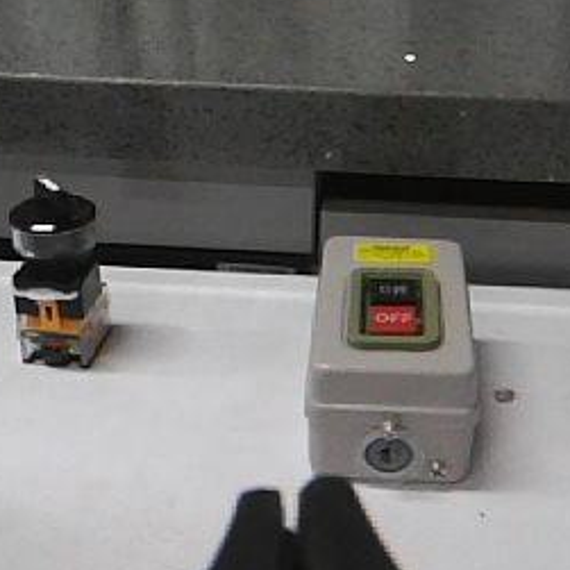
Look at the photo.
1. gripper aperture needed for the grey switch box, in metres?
0.056 m
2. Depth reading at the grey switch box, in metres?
0.382 m
